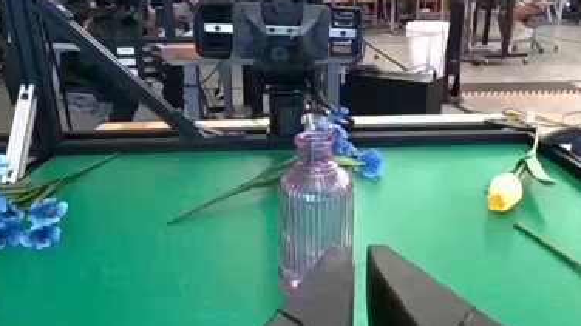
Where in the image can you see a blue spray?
[348, 152]

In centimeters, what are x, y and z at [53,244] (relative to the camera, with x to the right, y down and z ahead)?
(-24.2, 8.4, 50.9)

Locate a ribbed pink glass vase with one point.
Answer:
[314, 215]

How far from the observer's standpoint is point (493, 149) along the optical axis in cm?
75.3

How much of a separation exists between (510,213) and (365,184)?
0.581 feet

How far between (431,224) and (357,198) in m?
0.102

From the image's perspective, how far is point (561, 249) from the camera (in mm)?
467

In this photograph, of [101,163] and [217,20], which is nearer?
[217,20]

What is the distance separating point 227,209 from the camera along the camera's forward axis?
0.577 meters

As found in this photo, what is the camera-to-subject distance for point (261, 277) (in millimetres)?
442

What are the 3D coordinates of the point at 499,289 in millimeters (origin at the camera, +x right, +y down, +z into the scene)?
(177, 107, 410)

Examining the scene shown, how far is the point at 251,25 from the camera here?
1.809 ft

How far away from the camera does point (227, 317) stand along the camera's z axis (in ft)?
1.276

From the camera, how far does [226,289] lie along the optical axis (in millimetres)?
426

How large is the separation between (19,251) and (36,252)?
20 mm

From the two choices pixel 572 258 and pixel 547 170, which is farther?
pixel 547 170

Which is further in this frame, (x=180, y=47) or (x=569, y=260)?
(x=180, y=47)

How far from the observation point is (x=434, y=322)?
2.71 inches

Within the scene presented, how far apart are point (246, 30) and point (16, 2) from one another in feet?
1.221
